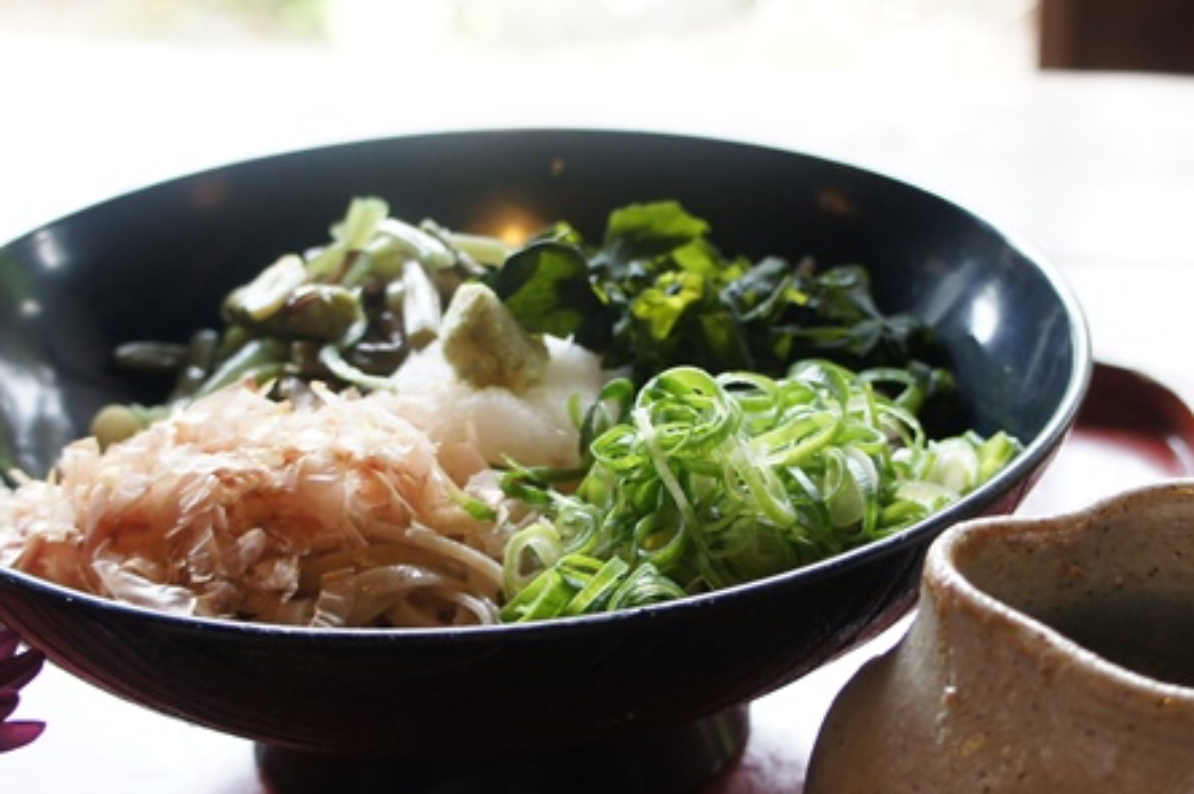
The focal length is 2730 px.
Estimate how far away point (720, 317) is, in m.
0.461
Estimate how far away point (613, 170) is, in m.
0.514
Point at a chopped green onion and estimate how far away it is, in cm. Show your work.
Position in the image: (728, 484)
Edge pixels: (513, 537), (1007, 438)
Apparent size = √((1007 − 513)² + (537 − 438)²) = 504 px
Actual size ≈ 7.5 cm
Depth = focal length × actual size / apparent size = 2730 × 7.5 / 504 = 40.6 cm
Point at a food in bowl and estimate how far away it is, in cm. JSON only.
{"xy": [492, 435], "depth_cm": 44.8}
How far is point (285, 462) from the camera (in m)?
0.408
